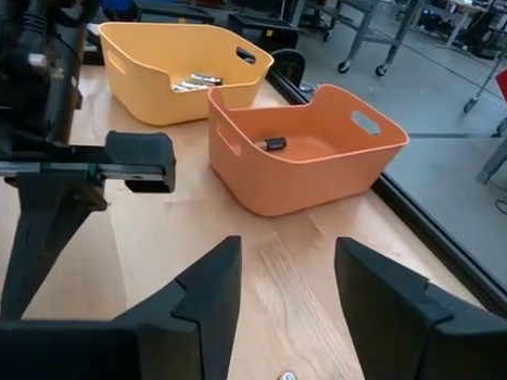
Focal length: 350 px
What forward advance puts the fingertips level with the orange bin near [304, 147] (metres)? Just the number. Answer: 0.363
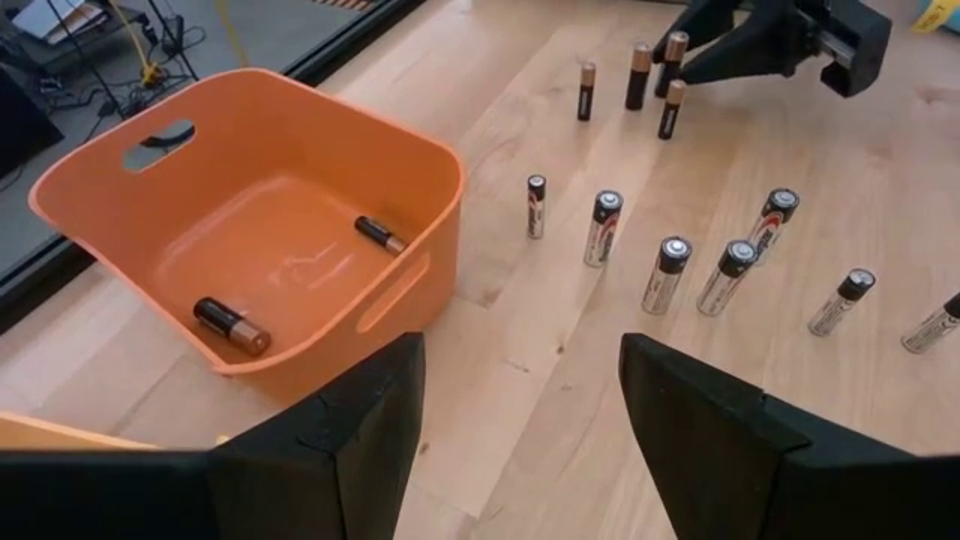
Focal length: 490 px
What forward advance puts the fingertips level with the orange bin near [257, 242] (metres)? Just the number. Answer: 0.206
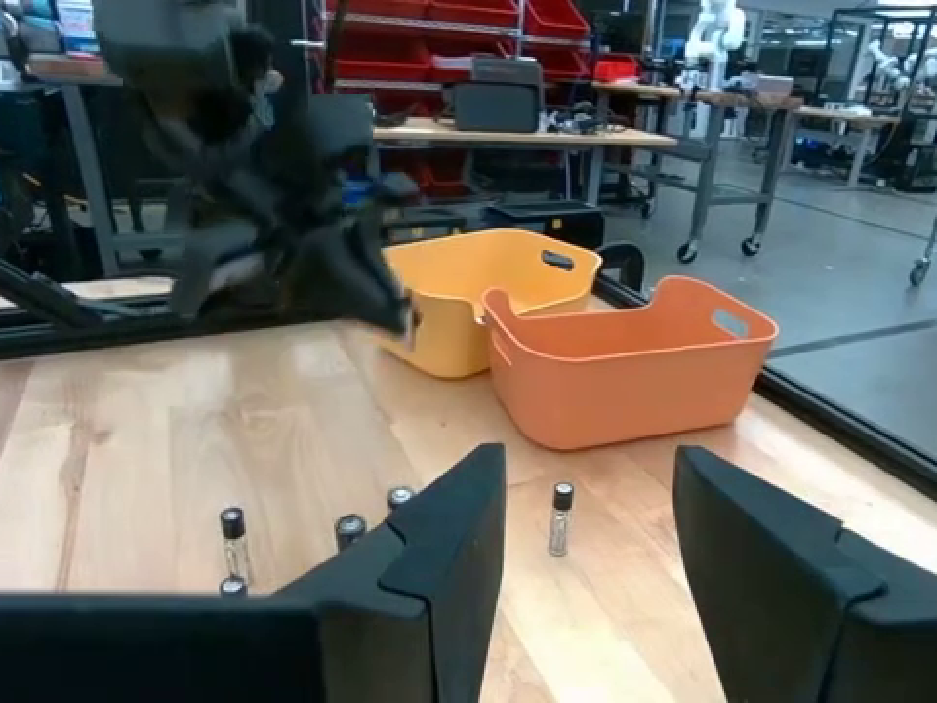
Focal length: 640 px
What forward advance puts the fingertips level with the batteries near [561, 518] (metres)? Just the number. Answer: 0.192
